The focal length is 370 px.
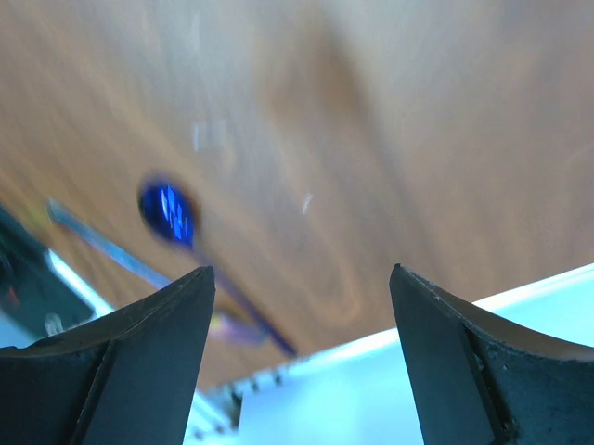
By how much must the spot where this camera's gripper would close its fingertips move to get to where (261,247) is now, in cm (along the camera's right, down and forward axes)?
(-3.3, -0.3, 13.9)

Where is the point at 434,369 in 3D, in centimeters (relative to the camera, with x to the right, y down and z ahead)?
(3.6, 3.9, 9.9)

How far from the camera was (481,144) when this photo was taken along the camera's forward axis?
0.238 meters

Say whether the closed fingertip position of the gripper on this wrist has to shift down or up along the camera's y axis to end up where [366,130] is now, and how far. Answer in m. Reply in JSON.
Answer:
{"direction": "up", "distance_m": 0.081}

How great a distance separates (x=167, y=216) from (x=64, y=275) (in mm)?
111

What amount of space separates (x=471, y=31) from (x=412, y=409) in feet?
0.972

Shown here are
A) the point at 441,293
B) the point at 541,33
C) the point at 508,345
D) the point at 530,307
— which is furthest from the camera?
the point at 530,307

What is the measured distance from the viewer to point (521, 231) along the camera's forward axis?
27.2cm

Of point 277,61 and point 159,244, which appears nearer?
point 277,61

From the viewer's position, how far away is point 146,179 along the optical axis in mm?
261

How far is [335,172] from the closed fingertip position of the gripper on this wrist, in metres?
0.120

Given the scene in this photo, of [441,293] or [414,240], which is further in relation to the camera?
[414,240]

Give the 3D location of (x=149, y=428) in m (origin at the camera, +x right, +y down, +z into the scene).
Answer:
(-0.038, 0.049, 0.088)

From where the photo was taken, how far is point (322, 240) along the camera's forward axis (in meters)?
0.283

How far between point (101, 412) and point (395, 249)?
9.59 inches

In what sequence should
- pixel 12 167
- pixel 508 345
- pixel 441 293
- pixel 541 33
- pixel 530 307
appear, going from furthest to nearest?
pixel 530 307 → pixel 12 167 → pixel 541 33 → pixel 441 293 → pixel 508 345

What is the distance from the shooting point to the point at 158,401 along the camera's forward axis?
0.304ft

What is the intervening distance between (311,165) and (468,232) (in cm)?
12.9

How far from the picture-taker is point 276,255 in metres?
0.292

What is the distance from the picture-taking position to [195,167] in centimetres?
25.4

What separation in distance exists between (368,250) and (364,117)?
10.5 centimetres

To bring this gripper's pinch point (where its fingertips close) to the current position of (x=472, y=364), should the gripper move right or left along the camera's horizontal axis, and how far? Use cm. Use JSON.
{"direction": "right", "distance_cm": 3.7}

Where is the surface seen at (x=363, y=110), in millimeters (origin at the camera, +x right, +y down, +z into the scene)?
(37, -74, 229)

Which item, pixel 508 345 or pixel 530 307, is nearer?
pixel 508 345

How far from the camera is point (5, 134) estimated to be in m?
0.246

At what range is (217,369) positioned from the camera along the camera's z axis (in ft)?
1.220

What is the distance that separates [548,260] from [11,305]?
449mm
